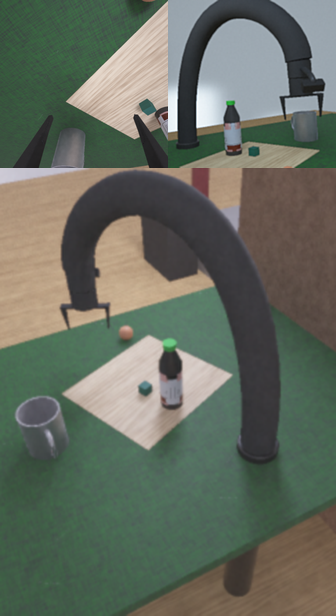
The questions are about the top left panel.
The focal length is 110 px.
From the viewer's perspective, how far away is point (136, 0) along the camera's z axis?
0.16 meters

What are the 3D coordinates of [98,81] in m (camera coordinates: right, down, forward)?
(0.034, -0.006, 0.251)

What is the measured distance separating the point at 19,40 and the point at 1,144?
0.47 meters

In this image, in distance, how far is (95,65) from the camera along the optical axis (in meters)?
0.23

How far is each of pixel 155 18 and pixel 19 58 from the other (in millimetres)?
262

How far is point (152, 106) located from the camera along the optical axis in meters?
0.26

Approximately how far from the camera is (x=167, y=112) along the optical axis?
0.886ft

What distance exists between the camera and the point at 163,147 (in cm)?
42.2

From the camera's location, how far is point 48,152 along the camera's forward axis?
504 mm

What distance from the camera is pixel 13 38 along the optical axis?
211 millimetres

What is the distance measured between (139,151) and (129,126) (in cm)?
20.1

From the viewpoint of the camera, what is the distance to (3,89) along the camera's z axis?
290 millimetres

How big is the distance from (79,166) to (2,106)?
0.27m

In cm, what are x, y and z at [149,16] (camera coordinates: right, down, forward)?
(10.6, -11.0, 16.6)

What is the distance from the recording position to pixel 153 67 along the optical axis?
21.9 cm

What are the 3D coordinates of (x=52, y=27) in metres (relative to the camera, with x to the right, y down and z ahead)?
(-0.053, -0.098, 0.192)
